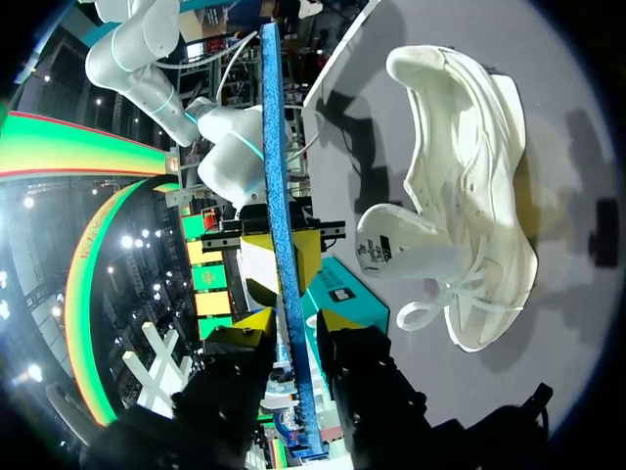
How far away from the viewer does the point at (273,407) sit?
14.5 feet

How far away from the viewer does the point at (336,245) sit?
2.3 feet

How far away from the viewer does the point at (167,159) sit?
18.8 feet

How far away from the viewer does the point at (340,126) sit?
1.6 feet

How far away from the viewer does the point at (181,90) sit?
5.5 feet

